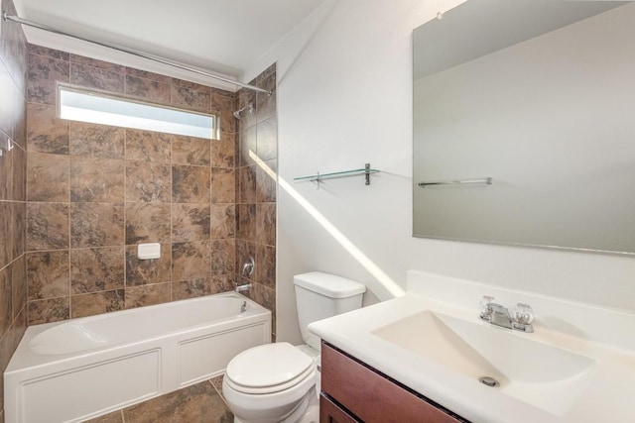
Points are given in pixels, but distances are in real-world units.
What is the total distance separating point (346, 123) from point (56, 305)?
2.51 meters

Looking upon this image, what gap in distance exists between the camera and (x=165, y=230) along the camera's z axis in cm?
266

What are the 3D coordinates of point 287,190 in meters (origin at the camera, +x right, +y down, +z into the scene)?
(-0.23, -0.16, 2.24)

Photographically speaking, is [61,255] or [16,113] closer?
[16,113]

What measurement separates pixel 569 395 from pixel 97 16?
3009mm

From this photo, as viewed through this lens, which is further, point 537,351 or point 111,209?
point 111,209

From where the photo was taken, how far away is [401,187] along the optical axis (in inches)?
55.0

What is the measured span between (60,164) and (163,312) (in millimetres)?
1416

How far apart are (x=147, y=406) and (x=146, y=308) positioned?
0.83 m

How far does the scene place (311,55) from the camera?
6.54 ft

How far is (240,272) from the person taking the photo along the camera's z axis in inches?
115

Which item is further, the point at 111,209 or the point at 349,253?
the point at 111,209

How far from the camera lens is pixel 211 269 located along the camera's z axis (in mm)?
2916

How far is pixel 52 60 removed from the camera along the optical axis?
2195 millimetres

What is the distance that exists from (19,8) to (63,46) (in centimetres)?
35

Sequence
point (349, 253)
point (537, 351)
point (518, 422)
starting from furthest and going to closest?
point (349, 253) → point (537, 351) → point (518, 422)

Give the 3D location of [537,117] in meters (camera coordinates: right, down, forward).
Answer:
(0.74, -0.32, 1.00)

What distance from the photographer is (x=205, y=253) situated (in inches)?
113

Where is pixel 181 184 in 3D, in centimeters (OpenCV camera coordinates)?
(-125, -25, 273)

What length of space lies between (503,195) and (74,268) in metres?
2.86

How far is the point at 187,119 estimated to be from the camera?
9.25ft

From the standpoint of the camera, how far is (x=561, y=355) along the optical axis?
0.82m

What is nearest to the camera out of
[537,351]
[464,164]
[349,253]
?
[537,351]
